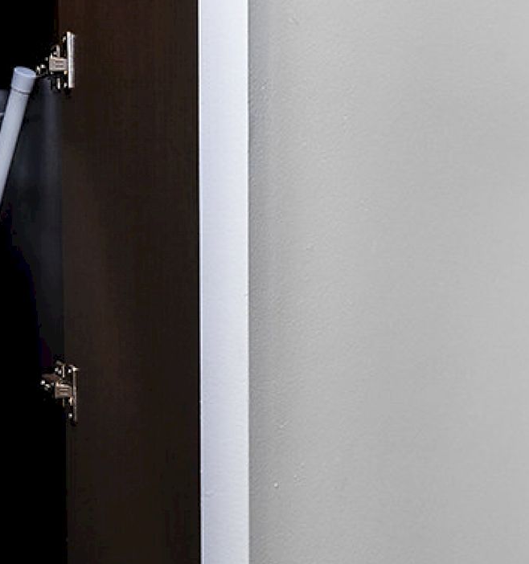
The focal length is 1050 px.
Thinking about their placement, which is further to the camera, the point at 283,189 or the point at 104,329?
the point at 104,329

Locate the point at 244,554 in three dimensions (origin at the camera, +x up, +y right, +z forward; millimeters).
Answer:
(-170, -12, 655)

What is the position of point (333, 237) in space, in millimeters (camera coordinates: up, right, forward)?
(30, 46, 700)

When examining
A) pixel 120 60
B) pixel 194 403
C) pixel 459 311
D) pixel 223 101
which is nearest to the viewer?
pixel 223 101

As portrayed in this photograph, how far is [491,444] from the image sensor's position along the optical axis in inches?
33.3

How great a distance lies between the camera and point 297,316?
2.23 feet

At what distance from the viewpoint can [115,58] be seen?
1157mm

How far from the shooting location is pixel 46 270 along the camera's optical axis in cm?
153

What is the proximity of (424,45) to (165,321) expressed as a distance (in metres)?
0.39

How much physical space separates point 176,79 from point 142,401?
0.33 meters

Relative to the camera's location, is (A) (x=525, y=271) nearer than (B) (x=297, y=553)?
No

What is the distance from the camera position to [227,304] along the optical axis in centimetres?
66

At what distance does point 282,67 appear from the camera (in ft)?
2.17

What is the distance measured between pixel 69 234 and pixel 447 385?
718 millimetres

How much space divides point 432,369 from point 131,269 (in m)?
0.43

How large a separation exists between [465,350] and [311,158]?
0.23 m

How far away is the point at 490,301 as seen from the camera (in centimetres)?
83

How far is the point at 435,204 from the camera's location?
0.77m

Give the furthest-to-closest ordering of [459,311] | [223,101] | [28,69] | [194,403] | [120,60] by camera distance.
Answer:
[28,69] → [120,60] → [194,403] → [459,311] → [223,101]

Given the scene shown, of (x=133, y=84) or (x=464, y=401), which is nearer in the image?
(x=464, y=401)

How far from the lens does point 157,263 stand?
1.04 metres

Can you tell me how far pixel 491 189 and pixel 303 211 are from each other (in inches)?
8.4

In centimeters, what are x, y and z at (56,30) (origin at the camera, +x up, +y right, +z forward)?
(33, -27, 141)
